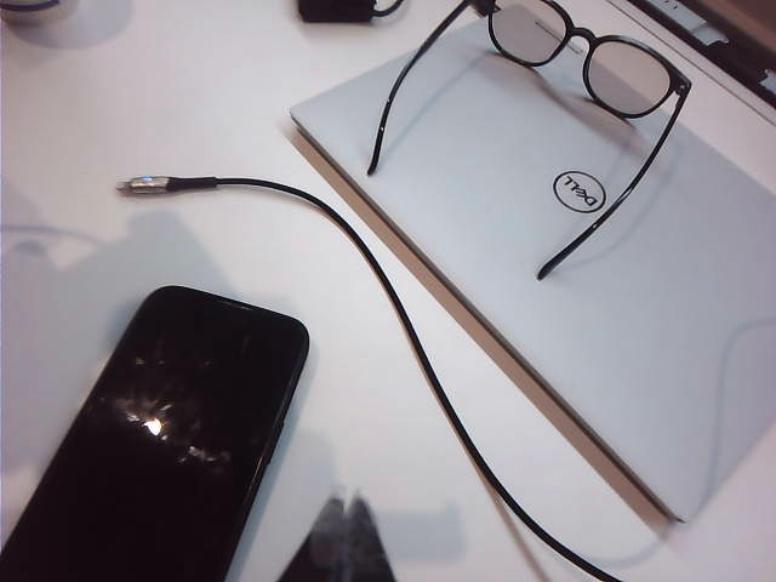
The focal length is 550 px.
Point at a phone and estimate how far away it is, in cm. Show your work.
Position in the image: (143, 496)
Edge pixels: (74, 421), (256, 491)
Size in the image = sqrt((256 - 74)**2 + (491 - 421)**2) = 195 px
Physical size ~ 8.1 cm
Distance from the camera = focal length * physical size / size in the image = 550 * 8.1 / 195 = 22.8 cm
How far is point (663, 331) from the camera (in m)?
0.282
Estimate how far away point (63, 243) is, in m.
0.283
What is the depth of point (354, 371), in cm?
26.5
